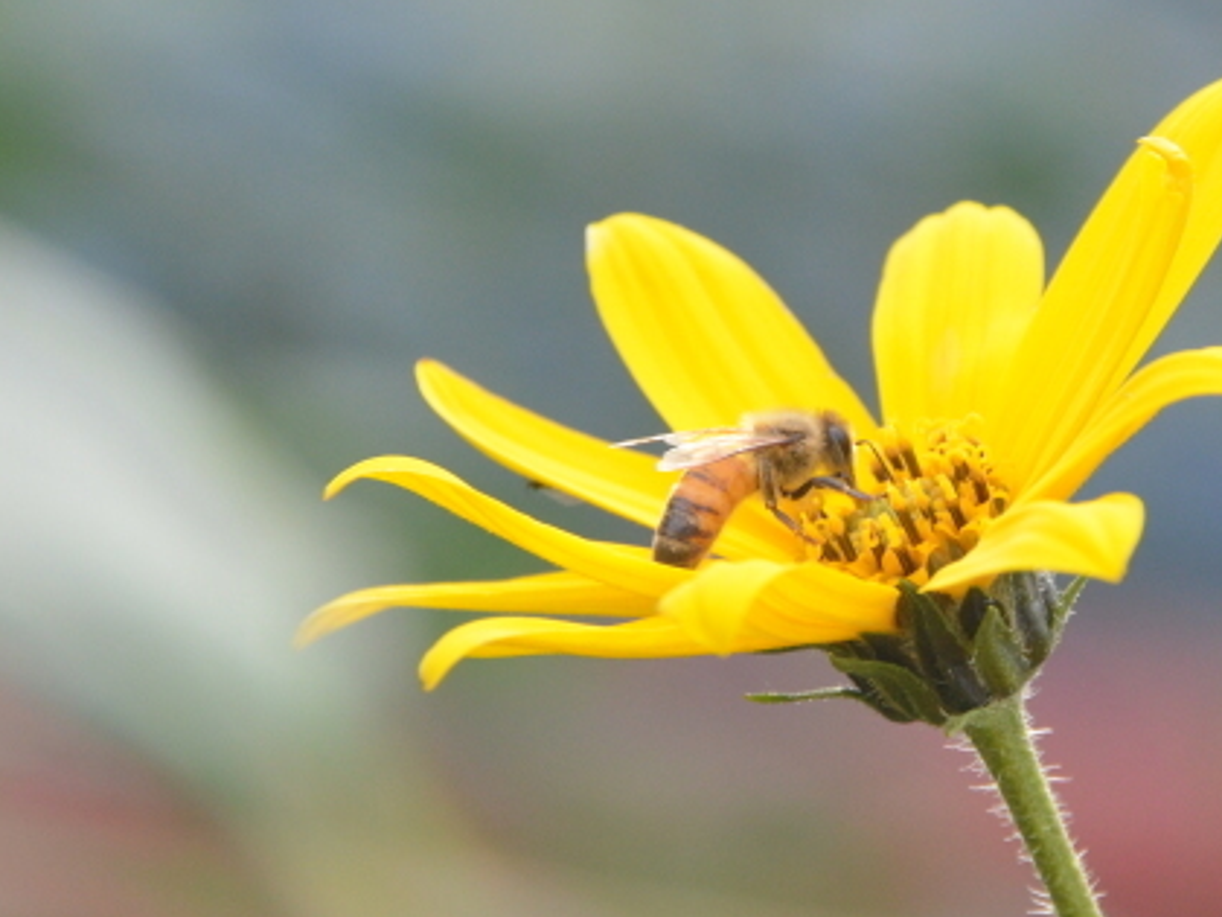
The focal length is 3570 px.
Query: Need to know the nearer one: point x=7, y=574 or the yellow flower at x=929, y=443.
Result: yellow flower at x=929, y=443
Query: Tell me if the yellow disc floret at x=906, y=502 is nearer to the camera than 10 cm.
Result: no
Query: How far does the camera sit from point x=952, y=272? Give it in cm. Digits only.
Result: 19.6
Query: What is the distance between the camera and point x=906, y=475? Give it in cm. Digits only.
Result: 19.0
